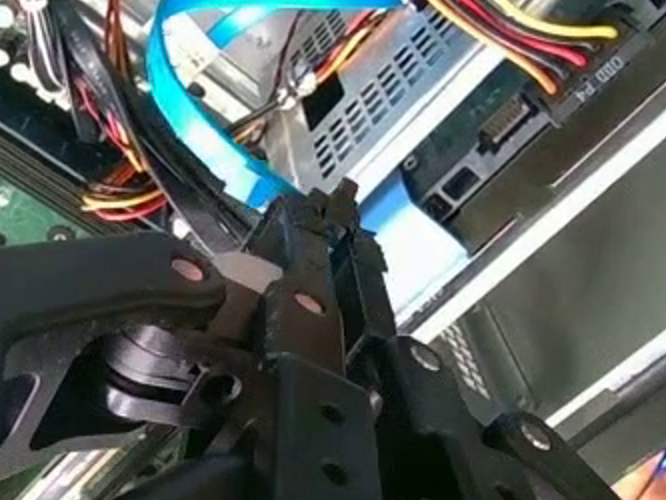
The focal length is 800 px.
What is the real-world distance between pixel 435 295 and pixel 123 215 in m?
0.11

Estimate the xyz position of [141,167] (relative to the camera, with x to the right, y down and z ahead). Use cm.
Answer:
(-6.2, -2.7, 25.6)

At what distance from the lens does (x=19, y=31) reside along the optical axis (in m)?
0.28

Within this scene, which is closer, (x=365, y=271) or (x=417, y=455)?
(x=417, y=455)

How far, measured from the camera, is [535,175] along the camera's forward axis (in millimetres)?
189

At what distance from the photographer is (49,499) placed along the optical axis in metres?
0.31

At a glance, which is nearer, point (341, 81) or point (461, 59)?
point (461, 59)

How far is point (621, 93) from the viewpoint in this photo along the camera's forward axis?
181 mm

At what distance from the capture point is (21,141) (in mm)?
278

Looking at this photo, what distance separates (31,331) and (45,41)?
16.8 centimetres

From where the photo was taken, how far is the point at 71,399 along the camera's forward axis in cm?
10.2

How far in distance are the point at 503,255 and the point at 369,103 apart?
56 millimetres

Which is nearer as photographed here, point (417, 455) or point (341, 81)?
point (417, 455)

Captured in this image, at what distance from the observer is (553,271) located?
0.919 ft

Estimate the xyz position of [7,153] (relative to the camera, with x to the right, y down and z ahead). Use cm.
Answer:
(-12.5, -3.7, 29.7)

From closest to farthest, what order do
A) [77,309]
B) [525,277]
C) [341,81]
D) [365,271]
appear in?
1. [77,309]
2. [365,271]
3. [341,81]
4. [525,277]

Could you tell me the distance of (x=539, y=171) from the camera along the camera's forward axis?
0.19 meters

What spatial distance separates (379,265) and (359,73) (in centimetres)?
10.1

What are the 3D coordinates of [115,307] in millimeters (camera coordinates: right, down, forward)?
(-27, 7, 95)

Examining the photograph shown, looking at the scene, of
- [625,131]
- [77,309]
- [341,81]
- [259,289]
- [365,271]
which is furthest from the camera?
[341,81]

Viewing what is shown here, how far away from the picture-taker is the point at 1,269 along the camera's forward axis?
89 millimetres

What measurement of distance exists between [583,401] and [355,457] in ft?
0.45

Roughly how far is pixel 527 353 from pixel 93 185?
153 millimetres
